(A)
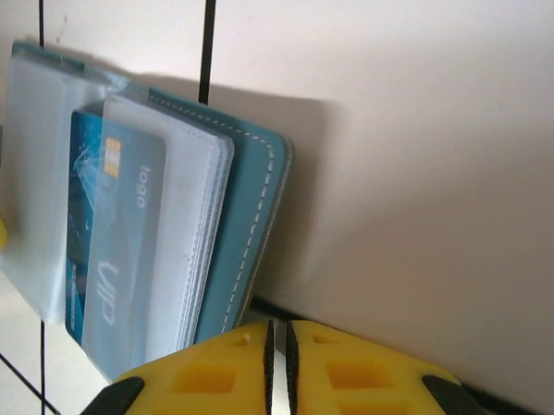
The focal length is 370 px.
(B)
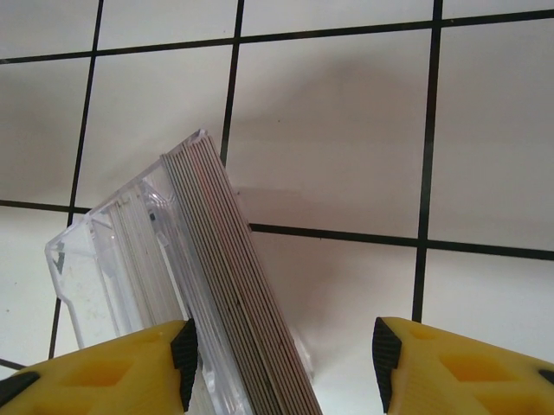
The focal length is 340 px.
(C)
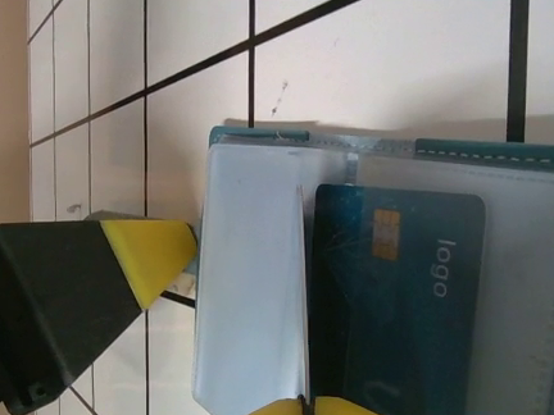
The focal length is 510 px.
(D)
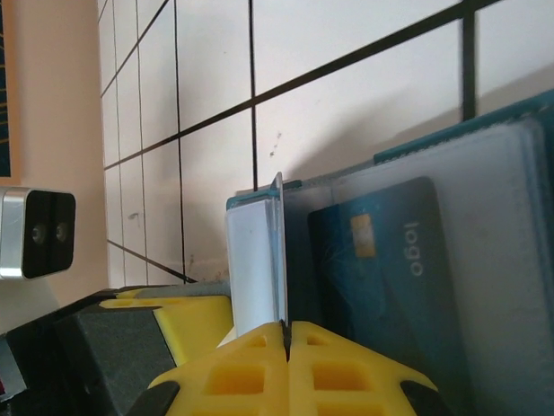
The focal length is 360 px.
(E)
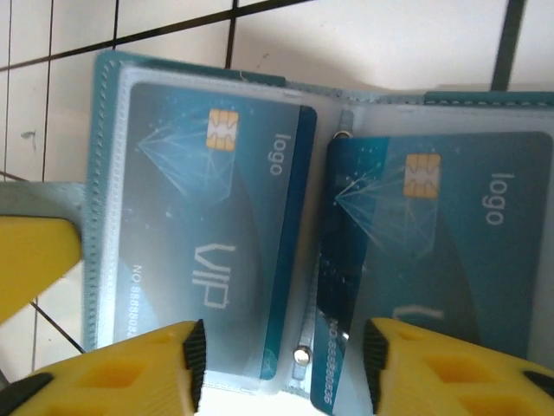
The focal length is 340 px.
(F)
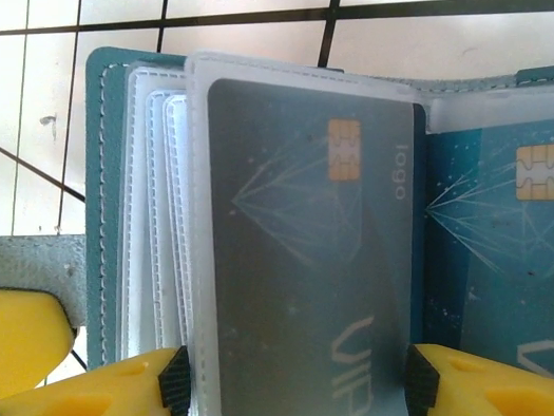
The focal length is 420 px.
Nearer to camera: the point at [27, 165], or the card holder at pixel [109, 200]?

The card holder at pixel [109, 200] is in front.

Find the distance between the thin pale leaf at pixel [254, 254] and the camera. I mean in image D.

Estimated at 15.2 centimeters.

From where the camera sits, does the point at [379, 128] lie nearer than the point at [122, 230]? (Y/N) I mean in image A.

Y.

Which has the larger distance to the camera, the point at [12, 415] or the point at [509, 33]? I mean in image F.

The farther one is the point at [509, 33].

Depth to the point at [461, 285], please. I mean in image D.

About 7.3 centimeters from the camera.

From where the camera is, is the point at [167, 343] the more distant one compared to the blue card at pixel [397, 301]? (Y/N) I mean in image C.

Y.

